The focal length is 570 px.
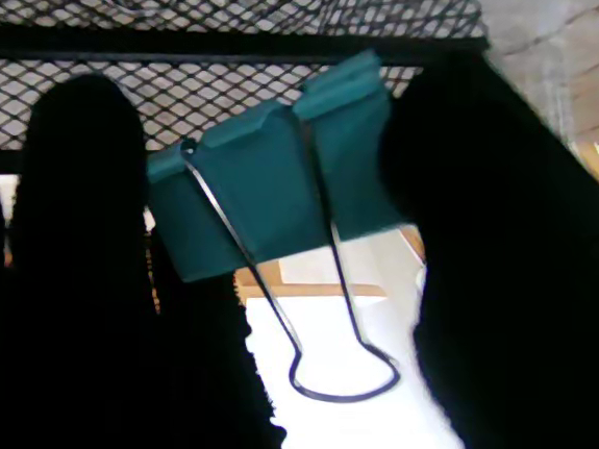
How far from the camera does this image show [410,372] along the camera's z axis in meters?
0.352

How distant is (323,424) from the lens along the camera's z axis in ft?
1.021

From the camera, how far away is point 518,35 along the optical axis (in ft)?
1.041

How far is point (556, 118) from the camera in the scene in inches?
17.91

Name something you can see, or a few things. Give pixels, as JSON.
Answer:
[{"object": "teal binder clip", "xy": [276, 189]}]

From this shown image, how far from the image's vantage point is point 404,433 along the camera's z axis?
330mm

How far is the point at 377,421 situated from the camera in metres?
0.326

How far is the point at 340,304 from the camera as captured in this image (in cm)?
35.2

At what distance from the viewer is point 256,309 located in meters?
0.326
